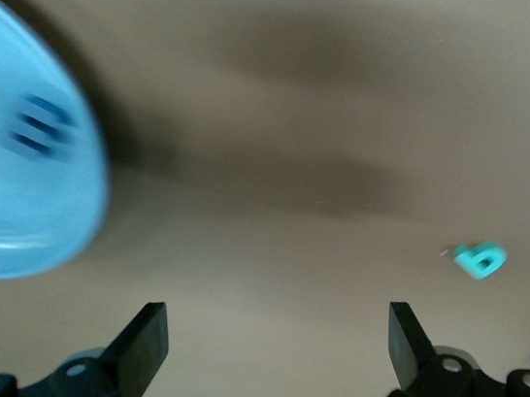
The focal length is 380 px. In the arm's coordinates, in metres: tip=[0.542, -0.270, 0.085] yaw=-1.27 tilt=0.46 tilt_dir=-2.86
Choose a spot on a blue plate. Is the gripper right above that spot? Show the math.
Blue plate: at (49, 163)
Going straight down, the gripper lands at: (287, 189)
Gap right in the image ≈ -0.141 m
Gap up in the image ≈ 0.027 m
Image right, in the arm's axes = (cos(yaw), sin(yaw)) = (cos(-1.27), sin(-1.27)) = (0.296, -0.955)
Image up, in the arm's axes = (-sin(yaw), cos(yaw)) = (0.955, 0.296)
Move = gap right * image right + gap up * image up = -0.141 * (0.296, -0.955) + 0.027 * (0.955, 0.296) = (-0.016, 0.143) m
New position = tip + move = (0.542, -0.270) + (-0.016, 0.143) = (0.526, -0.127) m
Length of the move = sqrt((-0.016)^2 + 0.143^2) = 0.144 m
Lined up (within 0.02 m)? 0.144 >= 0.02, so no
